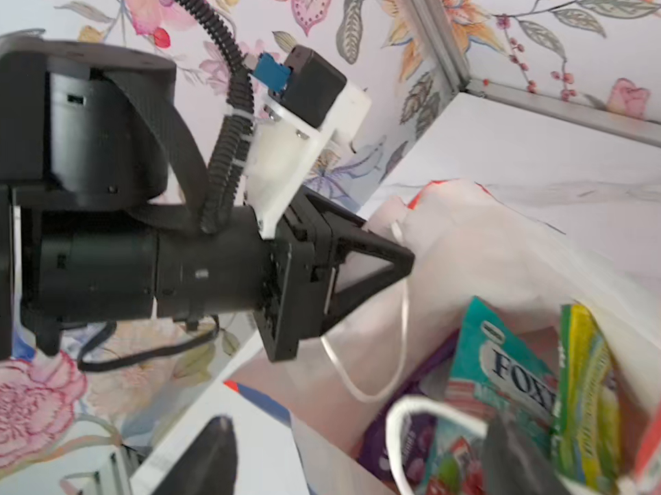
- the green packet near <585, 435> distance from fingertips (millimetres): 244
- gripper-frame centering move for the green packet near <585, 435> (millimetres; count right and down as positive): (135, 162)
